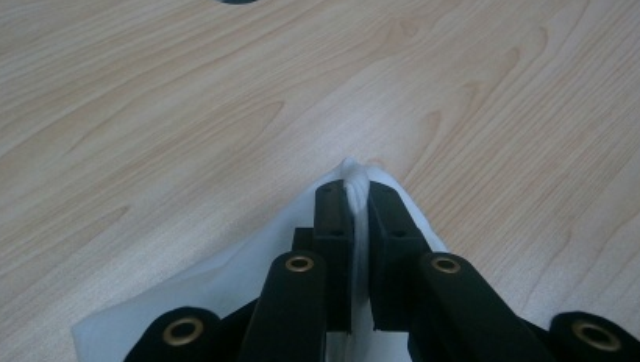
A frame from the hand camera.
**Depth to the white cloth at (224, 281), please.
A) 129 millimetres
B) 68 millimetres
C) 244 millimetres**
A) 129 millimetres

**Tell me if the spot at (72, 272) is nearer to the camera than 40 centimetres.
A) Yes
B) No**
A) Yes

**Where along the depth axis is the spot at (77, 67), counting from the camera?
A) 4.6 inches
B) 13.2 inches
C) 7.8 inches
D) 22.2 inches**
C) 7.8 inches

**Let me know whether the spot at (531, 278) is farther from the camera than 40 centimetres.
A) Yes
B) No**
B) No

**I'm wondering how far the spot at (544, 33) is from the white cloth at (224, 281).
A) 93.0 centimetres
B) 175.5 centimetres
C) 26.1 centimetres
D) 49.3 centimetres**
C) 26.1 centimetres

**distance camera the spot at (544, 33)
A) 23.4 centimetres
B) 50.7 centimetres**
A) 23.4 centimetres

